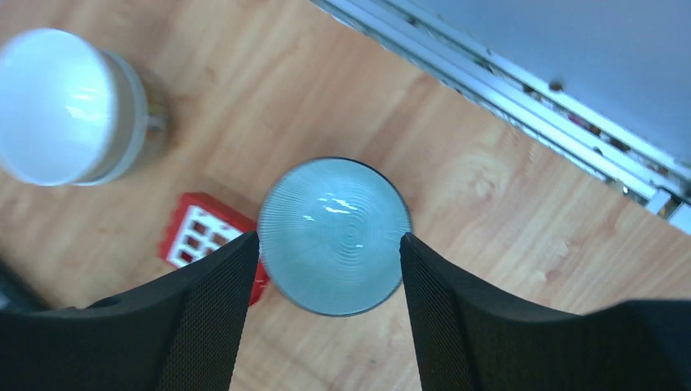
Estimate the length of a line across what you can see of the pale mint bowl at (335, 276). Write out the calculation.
True size ≈ 11.0 cm
Edge pixels: (316, 313), (348, 159)
Apparent size = √((348 − 316)² + (313 − 159)²) = 157 px
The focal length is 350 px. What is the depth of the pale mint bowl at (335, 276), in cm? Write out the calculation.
Depth = focal length × true size / apparent size = 350 × 11.0 / 157 = 24.5 cm
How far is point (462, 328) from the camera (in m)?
0.073
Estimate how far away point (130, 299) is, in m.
0.077
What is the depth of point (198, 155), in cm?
33.5
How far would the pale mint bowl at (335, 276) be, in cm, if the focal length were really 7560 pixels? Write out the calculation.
Depth = focal length × true size / apparent size = 7560 × 11.0 / 157 = 529.7 cm
